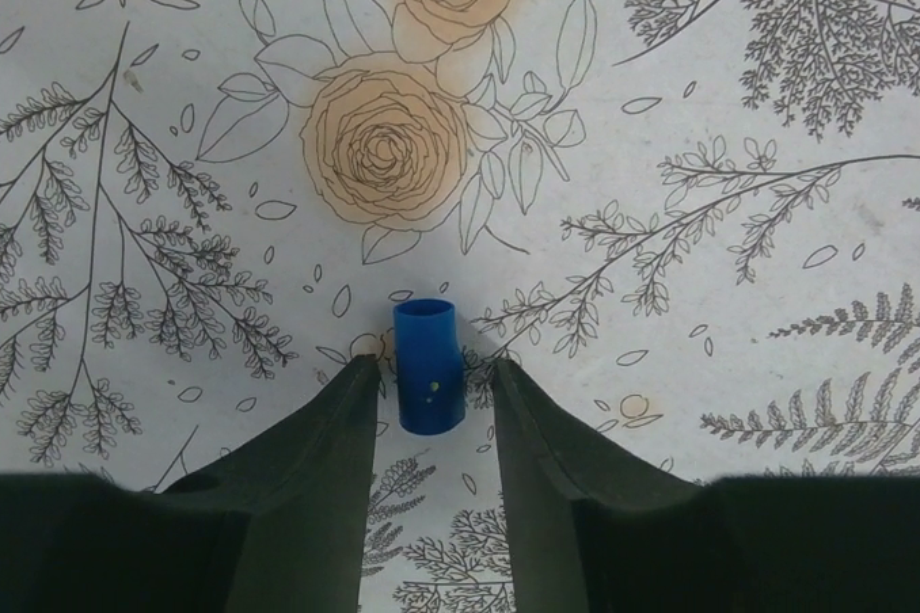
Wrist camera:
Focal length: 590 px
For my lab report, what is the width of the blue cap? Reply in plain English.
Roughly 1.6 cm.
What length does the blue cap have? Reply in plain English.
3.4 cm or so.
